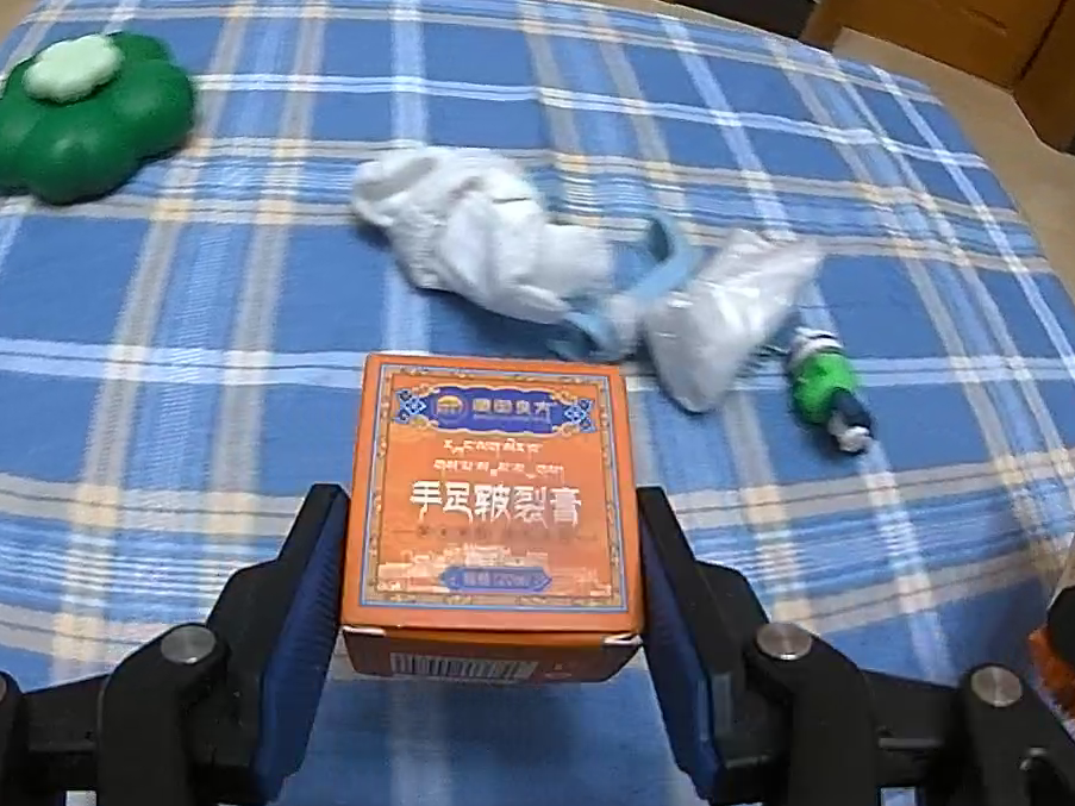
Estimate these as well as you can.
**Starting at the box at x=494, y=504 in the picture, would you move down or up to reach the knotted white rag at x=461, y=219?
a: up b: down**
a

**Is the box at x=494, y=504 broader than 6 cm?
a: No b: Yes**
a

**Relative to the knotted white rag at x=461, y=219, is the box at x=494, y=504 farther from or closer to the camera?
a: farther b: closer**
b

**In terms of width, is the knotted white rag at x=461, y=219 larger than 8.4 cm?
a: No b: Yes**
a

